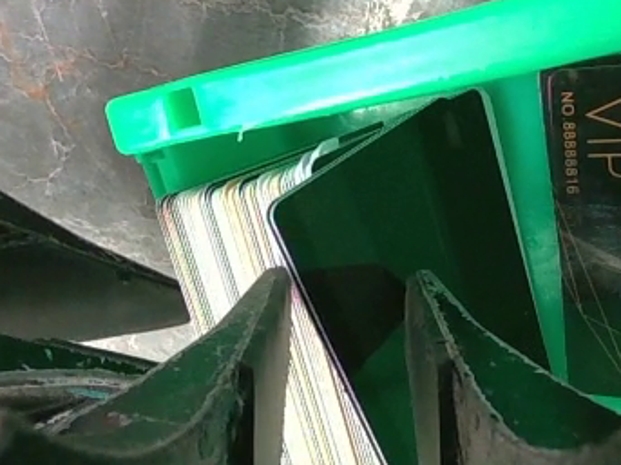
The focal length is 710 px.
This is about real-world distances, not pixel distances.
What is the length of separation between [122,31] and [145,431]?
173 millimetres

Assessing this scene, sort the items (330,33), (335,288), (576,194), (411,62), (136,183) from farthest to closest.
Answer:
1. (136,183)
2. (330,33)
3. (576,194)
4. (335,288)
5. (411,62)

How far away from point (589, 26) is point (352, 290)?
0.072 meters

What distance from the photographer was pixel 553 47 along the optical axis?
0.293 ft

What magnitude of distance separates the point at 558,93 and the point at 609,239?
36 millimetres

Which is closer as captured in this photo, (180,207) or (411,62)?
(411,62)

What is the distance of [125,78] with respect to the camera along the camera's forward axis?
0.226m

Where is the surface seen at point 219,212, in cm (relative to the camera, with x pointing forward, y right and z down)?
(16.0, -2.0, -0.5)

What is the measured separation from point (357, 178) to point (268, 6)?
77 mm

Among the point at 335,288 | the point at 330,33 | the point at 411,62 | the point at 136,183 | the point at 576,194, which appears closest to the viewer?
the point at 411,62

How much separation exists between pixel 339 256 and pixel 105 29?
0.419 ft

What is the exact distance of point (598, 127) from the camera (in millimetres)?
153

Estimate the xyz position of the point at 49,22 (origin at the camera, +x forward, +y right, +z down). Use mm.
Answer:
(232, -84, -68)

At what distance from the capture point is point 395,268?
0.147 metres

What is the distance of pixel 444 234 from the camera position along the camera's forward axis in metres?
0.154

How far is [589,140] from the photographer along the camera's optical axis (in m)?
0.155

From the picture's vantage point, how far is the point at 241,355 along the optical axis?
9.9 centimetres

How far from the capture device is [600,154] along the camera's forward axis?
15.5 cm

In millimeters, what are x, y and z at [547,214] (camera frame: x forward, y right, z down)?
(168, 57, -4)

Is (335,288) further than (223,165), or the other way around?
(223,165)

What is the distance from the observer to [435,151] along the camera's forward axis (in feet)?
0.503

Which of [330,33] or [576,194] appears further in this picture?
[330,33]

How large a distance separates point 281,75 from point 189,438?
6.4 cm
